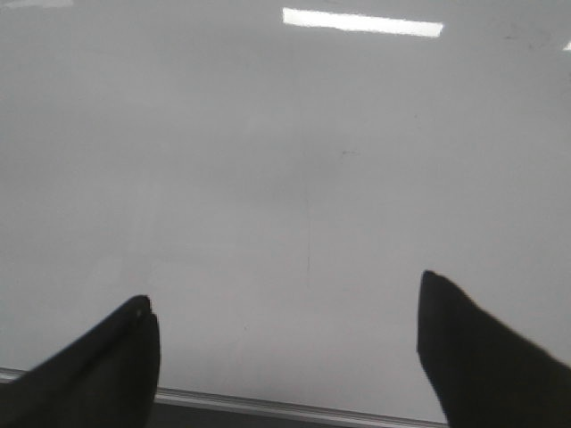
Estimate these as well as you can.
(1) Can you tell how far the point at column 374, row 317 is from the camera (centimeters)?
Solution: 37.8 centimeters
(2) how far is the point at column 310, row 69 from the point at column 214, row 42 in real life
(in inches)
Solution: 2.7 inches
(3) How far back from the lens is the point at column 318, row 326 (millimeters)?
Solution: 386 millimeters
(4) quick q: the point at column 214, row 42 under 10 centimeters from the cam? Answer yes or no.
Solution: no
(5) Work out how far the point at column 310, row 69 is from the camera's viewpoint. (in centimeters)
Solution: 30.8 centimeters
